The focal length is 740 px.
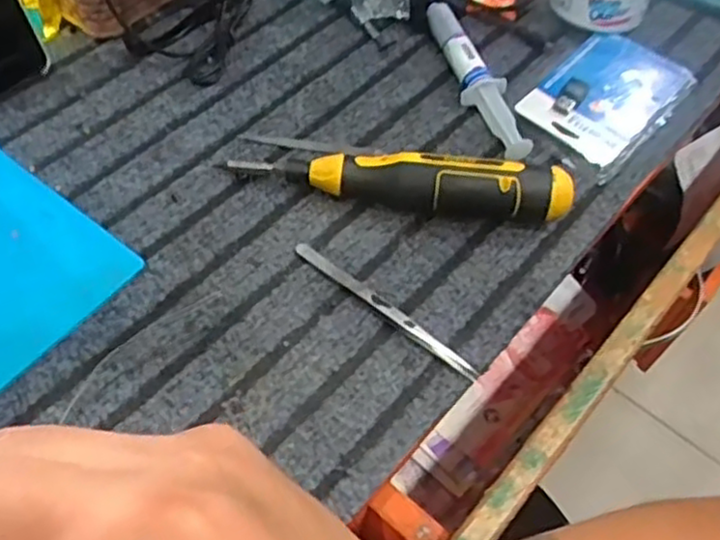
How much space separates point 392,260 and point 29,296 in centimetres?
21.9

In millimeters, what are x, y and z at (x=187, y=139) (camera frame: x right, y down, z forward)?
(-119, -90, 508)

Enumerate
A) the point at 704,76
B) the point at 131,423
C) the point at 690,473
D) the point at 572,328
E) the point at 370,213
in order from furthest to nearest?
the point at 690,473 → the point at 572,328 → the point at 704,76 → the point at 370,213 → the point at 131,423

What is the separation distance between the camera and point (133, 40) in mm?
529

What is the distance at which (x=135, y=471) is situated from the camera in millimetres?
156

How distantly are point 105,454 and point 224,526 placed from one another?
37mm

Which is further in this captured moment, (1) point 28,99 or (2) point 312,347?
(1) point 28,99

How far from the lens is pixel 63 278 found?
436 mm

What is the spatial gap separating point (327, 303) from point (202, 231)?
9.4 centimetres

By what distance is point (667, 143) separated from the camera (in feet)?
1.767

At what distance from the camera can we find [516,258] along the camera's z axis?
0.474 meters

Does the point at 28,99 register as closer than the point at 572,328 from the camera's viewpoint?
Yes

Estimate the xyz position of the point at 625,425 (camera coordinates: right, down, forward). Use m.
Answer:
(0.451, 0.264, 1.289)

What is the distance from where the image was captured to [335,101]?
1.779 feet

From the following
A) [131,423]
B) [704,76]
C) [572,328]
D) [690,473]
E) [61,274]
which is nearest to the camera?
[131,423]

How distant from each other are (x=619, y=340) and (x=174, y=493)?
36.0 centimetres

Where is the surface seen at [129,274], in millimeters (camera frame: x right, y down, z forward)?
(-138, 3, 442)

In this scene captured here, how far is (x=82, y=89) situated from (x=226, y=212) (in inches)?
6.08

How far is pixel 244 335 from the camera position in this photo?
1.404 ft

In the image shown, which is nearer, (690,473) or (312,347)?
(312,347)

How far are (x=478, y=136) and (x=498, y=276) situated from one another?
12.0cm

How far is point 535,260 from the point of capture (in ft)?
1.561

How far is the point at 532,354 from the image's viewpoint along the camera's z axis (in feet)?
2.098
